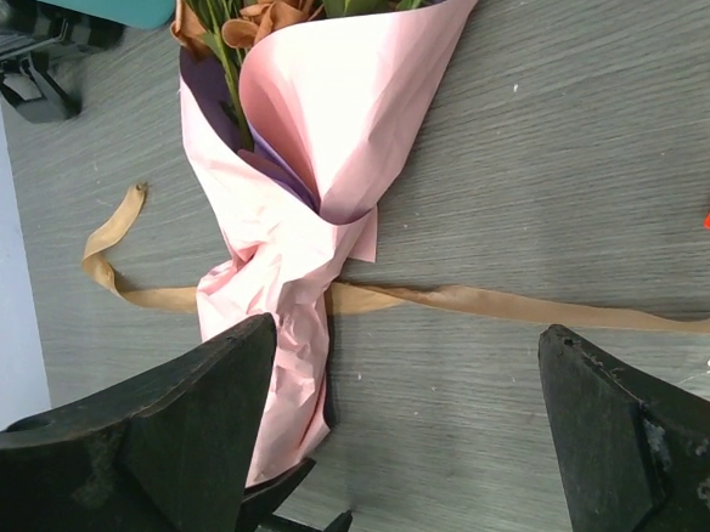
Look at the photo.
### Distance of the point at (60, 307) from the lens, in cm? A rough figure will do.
71 centimeters

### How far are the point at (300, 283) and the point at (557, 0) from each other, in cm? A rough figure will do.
20 centimeters

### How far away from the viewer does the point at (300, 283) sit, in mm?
306 millimeters

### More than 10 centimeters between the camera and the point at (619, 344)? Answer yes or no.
yes

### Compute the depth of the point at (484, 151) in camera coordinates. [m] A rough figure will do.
0.28 meters

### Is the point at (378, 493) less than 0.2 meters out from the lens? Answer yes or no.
no

